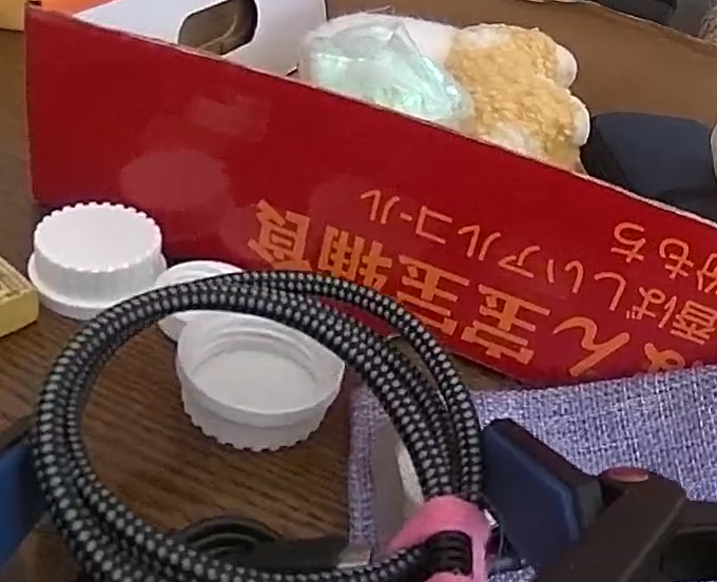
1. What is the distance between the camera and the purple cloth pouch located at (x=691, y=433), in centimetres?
Approximately 18.0 cm
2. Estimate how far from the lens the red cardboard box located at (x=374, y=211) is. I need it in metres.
Approximately 0.202 m
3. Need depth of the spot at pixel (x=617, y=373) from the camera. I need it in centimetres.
Approximately 20.0 cm
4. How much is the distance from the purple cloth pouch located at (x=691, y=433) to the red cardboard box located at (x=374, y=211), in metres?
Approximately 0.099 m
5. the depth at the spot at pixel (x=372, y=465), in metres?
Approximately 0.178 m
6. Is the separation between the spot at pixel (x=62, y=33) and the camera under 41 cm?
Yes
